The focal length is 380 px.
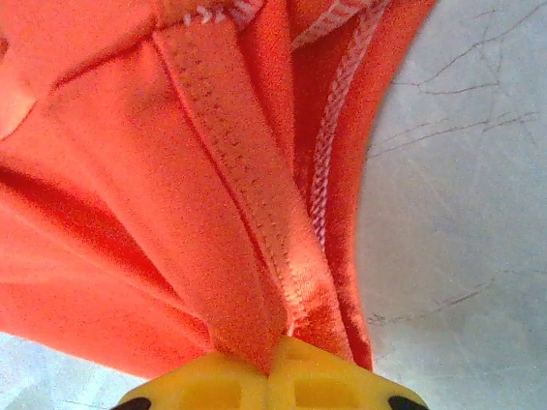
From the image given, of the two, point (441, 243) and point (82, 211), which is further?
point (82, 211)

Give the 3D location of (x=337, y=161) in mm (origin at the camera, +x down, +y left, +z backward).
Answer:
(-10, -14, -86)

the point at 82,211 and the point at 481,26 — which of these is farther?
the point at 82,211

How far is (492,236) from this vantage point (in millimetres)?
80

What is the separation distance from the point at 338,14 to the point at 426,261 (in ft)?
0.186

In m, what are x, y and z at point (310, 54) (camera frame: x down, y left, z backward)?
(-0.032, -0.008, -0.081)

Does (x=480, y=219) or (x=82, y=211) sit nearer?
(x=480, y=219)

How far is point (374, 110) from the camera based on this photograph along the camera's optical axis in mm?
81

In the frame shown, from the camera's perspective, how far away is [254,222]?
8.2 centimetres

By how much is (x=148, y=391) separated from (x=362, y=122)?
0.220 feet

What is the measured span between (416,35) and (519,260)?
5.0 cm

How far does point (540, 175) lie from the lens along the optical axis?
2.89 inches

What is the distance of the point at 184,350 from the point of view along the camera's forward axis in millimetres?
124

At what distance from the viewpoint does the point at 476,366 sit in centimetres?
9.1

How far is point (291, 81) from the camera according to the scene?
79 millimetres

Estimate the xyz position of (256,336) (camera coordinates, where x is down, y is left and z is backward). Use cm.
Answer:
(2.8, 0.4, -8.0)

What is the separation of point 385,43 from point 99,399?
19.1 centimetres

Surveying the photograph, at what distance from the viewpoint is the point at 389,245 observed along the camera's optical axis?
90mm

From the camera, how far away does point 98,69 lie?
0.258 feet

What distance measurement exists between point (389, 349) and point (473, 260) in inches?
1.30
